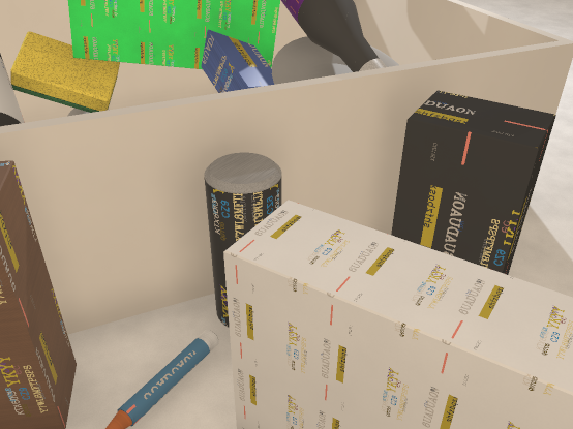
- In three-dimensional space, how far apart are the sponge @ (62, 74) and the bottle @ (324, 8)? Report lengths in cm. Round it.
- around 27 cm
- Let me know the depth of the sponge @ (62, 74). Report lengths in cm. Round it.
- around 59 cm
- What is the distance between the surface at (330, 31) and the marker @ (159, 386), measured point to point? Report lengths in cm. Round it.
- around 40 cm
